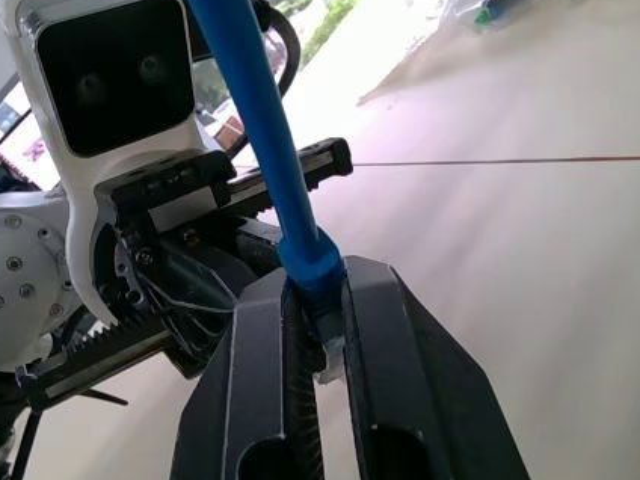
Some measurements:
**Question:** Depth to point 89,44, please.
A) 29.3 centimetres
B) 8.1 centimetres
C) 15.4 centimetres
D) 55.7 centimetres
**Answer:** C

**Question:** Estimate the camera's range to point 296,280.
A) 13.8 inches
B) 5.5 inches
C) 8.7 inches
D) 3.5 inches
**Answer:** D

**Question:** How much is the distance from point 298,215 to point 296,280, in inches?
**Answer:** 0.4 inches

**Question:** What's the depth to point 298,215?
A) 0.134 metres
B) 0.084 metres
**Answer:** B

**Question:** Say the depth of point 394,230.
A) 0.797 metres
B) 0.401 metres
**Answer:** B

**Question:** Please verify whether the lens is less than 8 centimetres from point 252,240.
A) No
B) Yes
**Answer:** A

